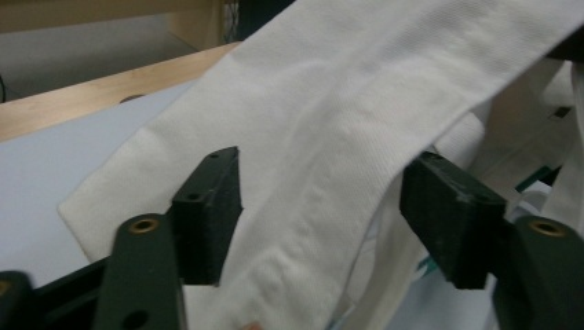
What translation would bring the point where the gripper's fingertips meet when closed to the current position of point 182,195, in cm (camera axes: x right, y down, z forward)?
(-3.8, 0.6, -3.5)

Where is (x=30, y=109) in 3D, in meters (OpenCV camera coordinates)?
(-0.293, -0.063, 0.333)

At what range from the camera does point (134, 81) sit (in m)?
0.40

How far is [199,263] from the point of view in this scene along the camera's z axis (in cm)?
7.7

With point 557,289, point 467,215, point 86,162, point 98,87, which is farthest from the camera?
point 98,87

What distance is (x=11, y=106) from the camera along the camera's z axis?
33.2 cm

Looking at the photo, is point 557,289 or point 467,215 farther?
point 467,215

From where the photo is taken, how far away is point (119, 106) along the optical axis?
0.33 metres

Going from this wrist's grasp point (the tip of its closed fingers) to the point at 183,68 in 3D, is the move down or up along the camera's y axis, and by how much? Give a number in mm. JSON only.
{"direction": "up", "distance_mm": 148}

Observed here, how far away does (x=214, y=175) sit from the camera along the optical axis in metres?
0.09

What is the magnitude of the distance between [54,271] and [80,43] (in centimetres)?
209.9

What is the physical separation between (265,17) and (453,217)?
147.9 cm

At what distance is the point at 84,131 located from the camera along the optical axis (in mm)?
292

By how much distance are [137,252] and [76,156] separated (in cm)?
26.6

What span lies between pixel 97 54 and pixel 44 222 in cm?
190.7

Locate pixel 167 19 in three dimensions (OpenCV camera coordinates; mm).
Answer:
(-852, -995, 2030)

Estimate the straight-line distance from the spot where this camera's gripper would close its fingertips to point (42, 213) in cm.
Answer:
23.2

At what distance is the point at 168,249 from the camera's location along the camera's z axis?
0.06 m

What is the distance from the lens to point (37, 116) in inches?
12.92

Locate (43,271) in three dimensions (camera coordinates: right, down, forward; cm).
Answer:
(-16.4, 7.0, 19.6)

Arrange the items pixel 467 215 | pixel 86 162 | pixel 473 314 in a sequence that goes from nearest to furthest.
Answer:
pixel 467 215
pixel 473 314
pixel 86 162

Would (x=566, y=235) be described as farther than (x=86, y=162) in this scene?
No

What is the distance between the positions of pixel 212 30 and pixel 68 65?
0.80 metres

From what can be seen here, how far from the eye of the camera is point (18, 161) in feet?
0.84

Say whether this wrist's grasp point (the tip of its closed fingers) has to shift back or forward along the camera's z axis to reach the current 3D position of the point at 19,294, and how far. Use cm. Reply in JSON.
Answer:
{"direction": "back", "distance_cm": 6.0}

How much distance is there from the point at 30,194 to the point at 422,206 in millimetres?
285
